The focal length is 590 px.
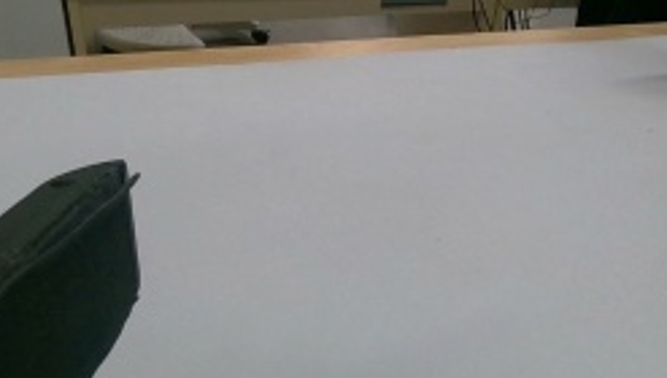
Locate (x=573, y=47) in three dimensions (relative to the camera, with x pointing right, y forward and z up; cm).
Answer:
(22.8, 54.4, 13.5)

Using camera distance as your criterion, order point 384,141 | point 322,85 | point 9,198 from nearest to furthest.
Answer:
1. point 9,198
2. point 384,141
3. point 322,85

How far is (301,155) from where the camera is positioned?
0.34 m

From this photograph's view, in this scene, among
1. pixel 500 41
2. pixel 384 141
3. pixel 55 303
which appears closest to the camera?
pixel 55 303

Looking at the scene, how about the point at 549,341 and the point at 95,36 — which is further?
the point at 95,36

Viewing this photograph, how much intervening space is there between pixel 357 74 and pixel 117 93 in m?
0.18

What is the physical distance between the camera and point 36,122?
353 mm

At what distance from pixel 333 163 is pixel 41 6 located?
4.048 ft

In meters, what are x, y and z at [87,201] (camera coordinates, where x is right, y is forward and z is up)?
(-0.033, 0.080, -0.002)

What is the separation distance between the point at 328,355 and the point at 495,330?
0.07m

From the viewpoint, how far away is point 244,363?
0.697 feet

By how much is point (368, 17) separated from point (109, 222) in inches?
63.52

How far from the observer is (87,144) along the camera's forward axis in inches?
13.26

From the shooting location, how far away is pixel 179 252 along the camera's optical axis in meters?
0.26

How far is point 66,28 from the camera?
52.84 inches

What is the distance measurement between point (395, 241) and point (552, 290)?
0.07 metres

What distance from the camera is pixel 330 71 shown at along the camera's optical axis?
45.4 cm

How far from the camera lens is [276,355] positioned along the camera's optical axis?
0.22m

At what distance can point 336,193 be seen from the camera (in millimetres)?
309

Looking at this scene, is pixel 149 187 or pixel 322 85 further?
pixel 322 85

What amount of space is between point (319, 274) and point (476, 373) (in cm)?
7.6

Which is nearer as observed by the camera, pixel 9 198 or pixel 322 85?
pixel 9 198

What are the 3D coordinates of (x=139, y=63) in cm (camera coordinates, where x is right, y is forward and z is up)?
(-16.0, 47.9, 10.4)
